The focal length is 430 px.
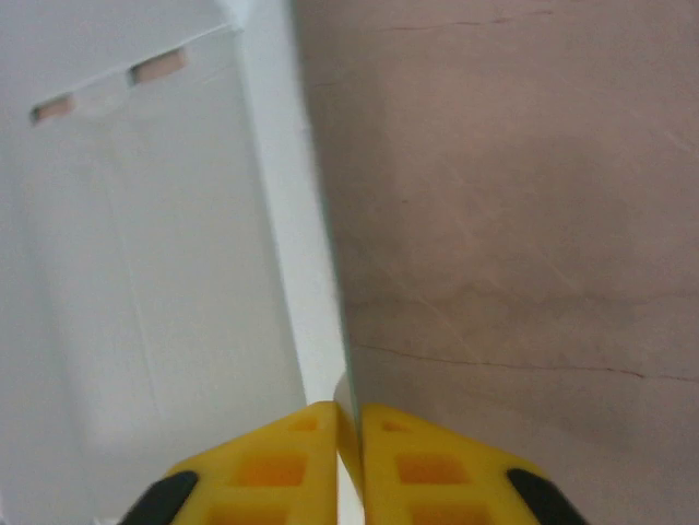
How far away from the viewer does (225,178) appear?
0.387ft

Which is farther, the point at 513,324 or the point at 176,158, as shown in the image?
the point at 176,158

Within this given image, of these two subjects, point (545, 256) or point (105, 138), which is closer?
point (545, 256)

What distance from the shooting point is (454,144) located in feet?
0.31

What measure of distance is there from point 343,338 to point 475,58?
0.238 ft

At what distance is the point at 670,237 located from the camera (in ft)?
0.27

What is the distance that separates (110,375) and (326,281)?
0.09 meters

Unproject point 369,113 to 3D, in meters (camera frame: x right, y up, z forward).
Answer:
(0.006, 0.036, 0.101)

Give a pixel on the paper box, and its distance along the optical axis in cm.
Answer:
(143, 273), 13.4 cm

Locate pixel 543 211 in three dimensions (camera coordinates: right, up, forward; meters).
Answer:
(0.042, 0.011, 0.091)

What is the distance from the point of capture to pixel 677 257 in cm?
8.3

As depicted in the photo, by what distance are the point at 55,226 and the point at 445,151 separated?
133 millimetres

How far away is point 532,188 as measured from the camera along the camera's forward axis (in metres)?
0.09

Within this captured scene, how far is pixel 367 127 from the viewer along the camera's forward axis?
0.10 meters

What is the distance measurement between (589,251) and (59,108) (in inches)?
6.25

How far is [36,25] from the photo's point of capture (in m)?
0.14

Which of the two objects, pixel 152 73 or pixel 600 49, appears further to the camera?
pixel 152 73

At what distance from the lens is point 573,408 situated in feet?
0.31
